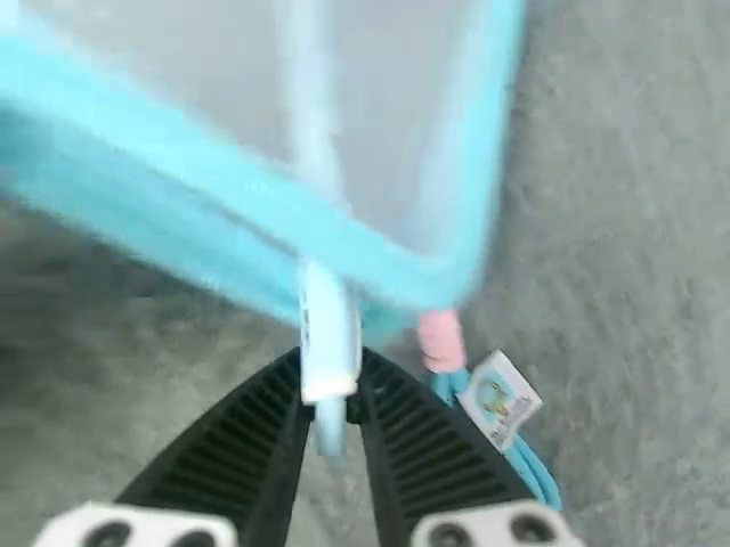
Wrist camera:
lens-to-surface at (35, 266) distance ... 17.8 cm
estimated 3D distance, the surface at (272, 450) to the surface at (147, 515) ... 2.6 cm
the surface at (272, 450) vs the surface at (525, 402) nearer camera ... The surface at (272, 450)
